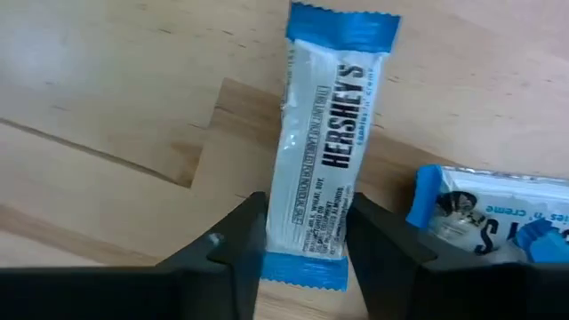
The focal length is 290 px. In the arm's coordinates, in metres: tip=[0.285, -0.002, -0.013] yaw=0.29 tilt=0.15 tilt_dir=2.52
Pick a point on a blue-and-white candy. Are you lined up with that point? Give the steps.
Blue-and-white candy: at (322, 147)
Spot straight below the gripper: (311, 207)
Error right in the picture: about 0.003 m
Error up in the picture: about 0.027 m
Picture right, in the arm's axes = (cos(yaw), sin(yaw)) = (cos(0.29), sin(0.29)) = (0.958, 0.286)
Picture up, in the arm's axes = (-sin(yaw), cos(yaw)) = (-0.286, 0.958)
Move = error right * picture right + error up * picture up = 0.003 * (0.958, 0.286) + 0.027 * (-0.286, 0.958) = (-0.005, 0.027) m
New position = tip + move = (0.285, -0.002) + (-0.005, 0.027) = (0.280, 0.025) m
Distance to move = sqrt((-0.005)^2 + 0.027^2) = 0.027 m
Lined up (within 0.02 m)? 0.027 >= 0.02, so no
